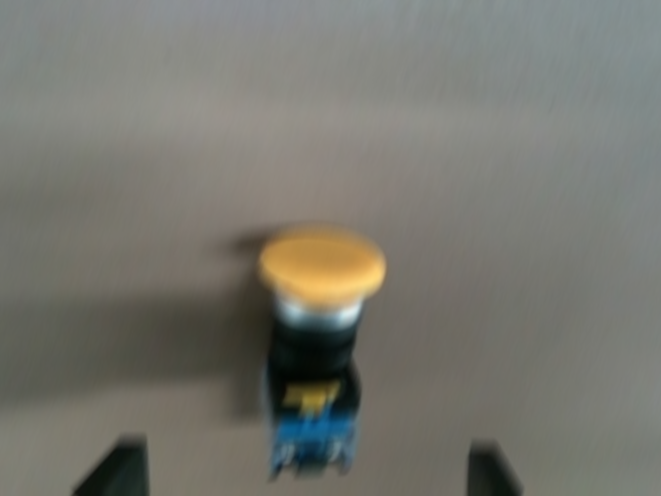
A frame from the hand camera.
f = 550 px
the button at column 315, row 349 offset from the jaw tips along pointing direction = 0.008 meters
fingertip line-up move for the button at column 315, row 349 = Right: 0.002 meters, up: 0.037 meters
